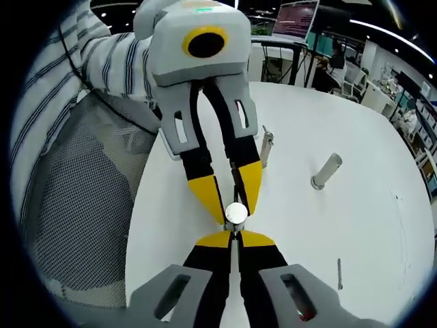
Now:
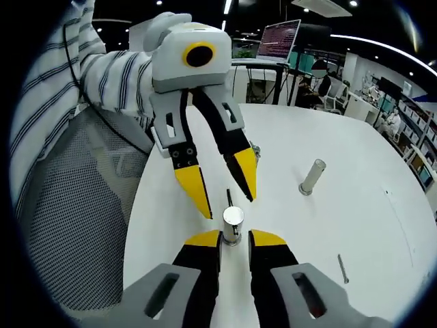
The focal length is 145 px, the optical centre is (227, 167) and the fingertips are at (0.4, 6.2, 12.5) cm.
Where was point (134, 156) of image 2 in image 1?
[143, 136]
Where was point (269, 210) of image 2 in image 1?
[278, 203]
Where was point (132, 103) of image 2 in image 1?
[140, 88]
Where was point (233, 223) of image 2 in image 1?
[235, 221]
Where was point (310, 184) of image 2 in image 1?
[323, 178]
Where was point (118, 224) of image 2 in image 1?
[126, 204]
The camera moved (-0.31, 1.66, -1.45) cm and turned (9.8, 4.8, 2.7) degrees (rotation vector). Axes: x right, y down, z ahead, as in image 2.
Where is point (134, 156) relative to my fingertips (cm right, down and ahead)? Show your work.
Match in image 1: (143, 136)
Lens distortion: too large to triangulate
Estimated depth ≈ 26.2 cm
Right of the camera ≈ -19.8 cm
Down from the camera ≈ -2.3 cm
Offset = (right, down, depth) − fingertips = (-19.8, -2.3, 26.2) − (0.4, 6.2, 12.5) = (-20.2, -8.5, 13.7) cm
Between the fingers? no
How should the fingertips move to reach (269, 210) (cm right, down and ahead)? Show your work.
Match in image 1: (278, 203)
Lens distortion: small
Without the rotation = (278, 203) rotated by (-9.8, -4.8, -2.7) degrees = (269, 227)
Disparity in y = 227 − 210 = 17 px
Pixels from centre = 227 − 167 = 60 px
Depth = (focal length × move down − pixels from centre × move ahead) ÷ disparity = (145 × 1.66 − 60 × (-1.45)) ÷ 17 = (240.7 − (-87)) ÷ 17 = 327.7 ÷ 17 = 19.3 cm
Right of the camera ≈ 5.9 cm
Down from the camera ≈ 6.1 cm
Offset = (right, down, depth) − fingertips = (5.9, 6.1, 19.3) − (0.4, 6.2, 12.5) = (5.5, -0.1, 6.8) cm
Between the fingers? no
